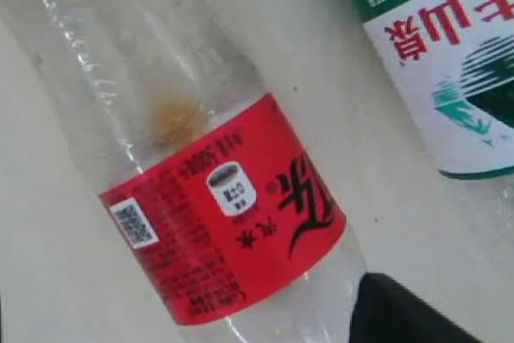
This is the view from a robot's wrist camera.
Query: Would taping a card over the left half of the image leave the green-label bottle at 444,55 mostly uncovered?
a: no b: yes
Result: b
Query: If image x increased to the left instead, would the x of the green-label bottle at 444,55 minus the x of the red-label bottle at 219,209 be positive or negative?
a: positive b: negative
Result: b
